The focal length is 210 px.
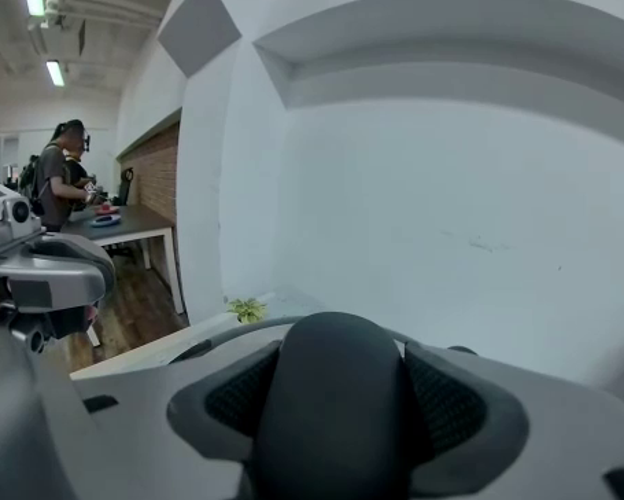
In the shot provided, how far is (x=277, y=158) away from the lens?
608 mm

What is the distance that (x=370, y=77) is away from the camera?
0.387 m

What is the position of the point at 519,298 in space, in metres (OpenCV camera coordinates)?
(0.405, 0.104, 0.287)

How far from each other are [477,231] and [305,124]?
515mm

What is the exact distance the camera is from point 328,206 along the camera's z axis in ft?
1.762

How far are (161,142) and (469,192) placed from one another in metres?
2.051

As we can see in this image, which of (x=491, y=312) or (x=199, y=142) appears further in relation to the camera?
(x=199, y=142)

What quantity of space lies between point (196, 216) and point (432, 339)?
2.469 ft

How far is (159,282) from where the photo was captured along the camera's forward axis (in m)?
1.966

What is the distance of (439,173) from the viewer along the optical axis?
349 millimetres

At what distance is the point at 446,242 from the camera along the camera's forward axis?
0.368 meters

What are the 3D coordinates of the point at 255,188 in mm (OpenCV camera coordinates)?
(-165, -174, 586)

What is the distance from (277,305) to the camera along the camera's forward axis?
60.0 centimetres

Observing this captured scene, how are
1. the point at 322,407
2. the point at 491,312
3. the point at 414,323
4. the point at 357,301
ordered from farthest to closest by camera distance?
the point at 357,301 → the point at 414,323 → the point at 491,312 → the point at 322,407

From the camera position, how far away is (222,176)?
0.500m

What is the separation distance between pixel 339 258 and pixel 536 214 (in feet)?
1.501

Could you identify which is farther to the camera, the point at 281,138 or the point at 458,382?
the point at 281,138

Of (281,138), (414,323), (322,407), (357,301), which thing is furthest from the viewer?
(281,138)

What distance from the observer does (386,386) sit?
0.089m

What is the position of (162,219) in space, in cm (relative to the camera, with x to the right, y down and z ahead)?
(-119.1, -23.1, 150.0)

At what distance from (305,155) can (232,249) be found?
33.2 centimetres

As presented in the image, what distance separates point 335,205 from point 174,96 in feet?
3.540

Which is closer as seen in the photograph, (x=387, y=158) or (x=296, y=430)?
(x=296, y=430)
